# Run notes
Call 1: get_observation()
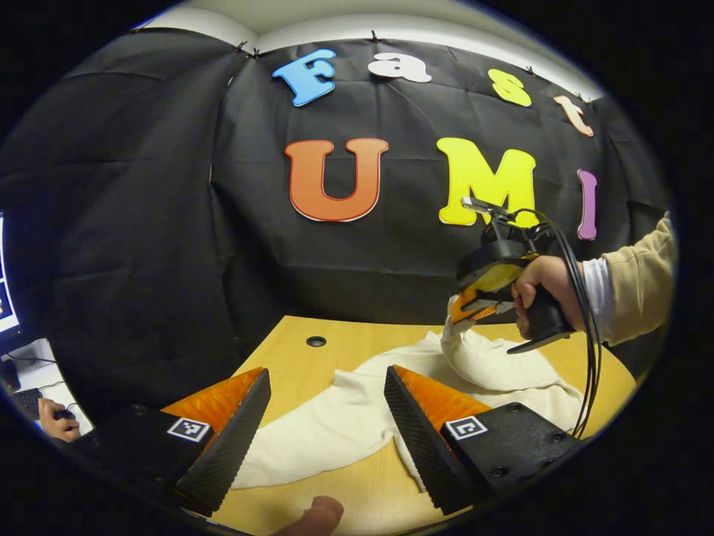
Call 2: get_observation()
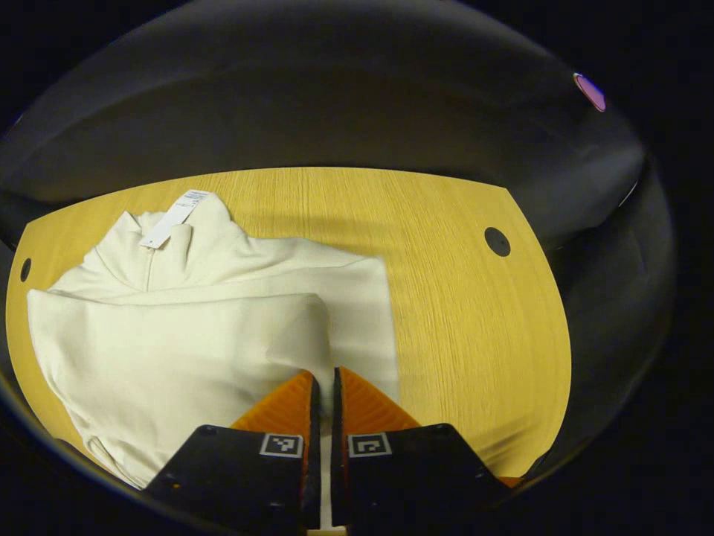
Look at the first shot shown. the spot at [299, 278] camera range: 66.6 cm
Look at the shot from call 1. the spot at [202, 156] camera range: 56.2 cm
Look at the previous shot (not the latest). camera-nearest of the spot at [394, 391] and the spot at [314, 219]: the spot at [394, 391]
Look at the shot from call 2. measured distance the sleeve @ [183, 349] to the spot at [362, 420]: 16.4 cm
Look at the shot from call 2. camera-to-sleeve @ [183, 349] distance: 15.1 cm
